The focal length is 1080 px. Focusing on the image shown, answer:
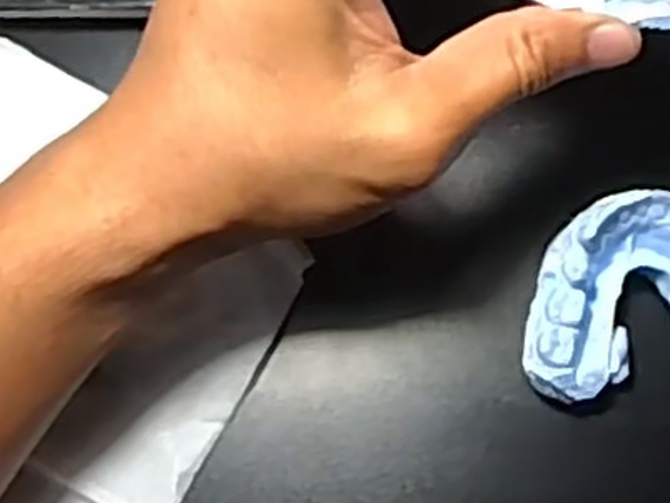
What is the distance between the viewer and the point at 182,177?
0.24 meters

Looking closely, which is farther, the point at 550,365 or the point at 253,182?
the point at 550,365

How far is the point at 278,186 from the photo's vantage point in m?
0.24

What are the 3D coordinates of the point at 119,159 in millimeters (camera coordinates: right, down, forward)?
(-48, -20, 242)

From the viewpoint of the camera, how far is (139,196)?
9.50 inches

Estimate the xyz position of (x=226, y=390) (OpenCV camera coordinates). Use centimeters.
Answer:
(-3.1, 3.9, 30.9)

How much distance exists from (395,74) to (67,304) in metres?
0.09

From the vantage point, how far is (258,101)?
0.759 feet

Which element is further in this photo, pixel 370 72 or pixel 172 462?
pixel 172 462

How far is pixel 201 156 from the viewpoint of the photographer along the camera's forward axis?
23.6 cm

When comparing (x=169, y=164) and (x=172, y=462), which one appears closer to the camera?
(x=169, y=164)

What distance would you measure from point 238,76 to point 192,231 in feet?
0.12

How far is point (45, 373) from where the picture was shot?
256mm

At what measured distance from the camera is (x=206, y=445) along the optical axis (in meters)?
0.31

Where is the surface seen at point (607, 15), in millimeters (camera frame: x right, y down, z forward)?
(63, -55, 247)

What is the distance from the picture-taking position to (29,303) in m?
0.24

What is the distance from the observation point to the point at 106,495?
1.002 ft

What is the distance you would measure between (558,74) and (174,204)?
9.4 cm

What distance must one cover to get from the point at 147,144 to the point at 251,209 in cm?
2.7

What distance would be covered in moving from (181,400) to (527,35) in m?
0.14
